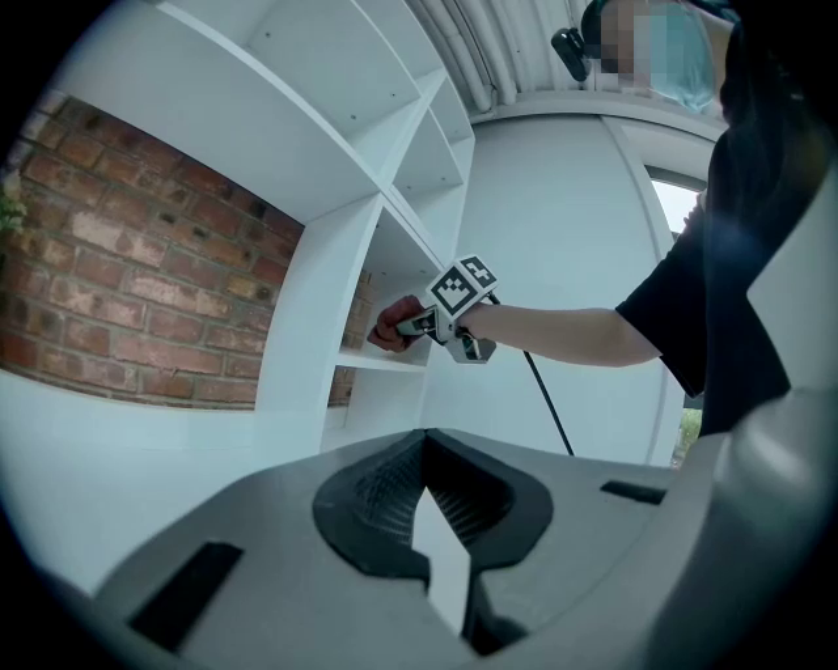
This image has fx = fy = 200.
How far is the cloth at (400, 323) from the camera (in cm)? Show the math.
Physical size ≈ 12.5 cm
Opposite edges: (387, 350), (414, 296)
Size in pixels = √((414 - 387)² + (350 - 296)²) = 60 px
Distance from the camera = focal length · physical size / size in pixels = 200 · 12.5 / 60 = 41.7 cm
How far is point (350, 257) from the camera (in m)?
0.26
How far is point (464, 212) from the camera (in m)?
0.92
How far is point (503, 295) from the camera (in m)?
0.75
